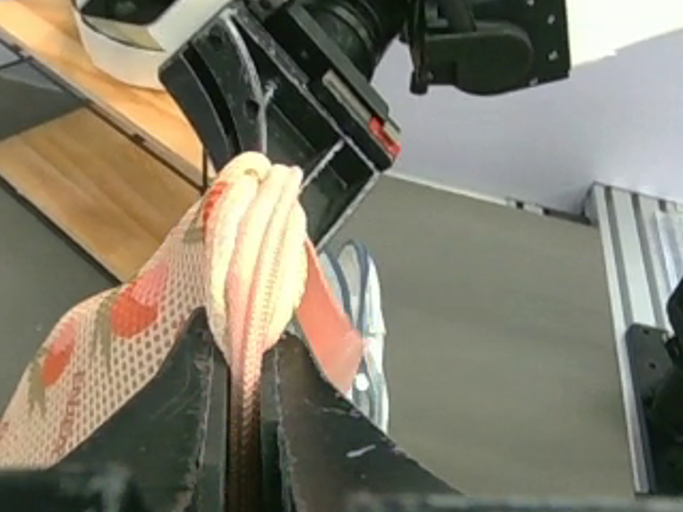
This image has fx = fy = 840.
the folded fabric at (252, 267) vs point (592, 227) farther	point (592, 227)
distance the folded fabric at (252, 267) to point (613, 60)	81 cm
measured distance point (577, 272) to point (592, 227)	9 cm
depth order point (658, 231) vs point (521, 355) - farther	point (658, 231)
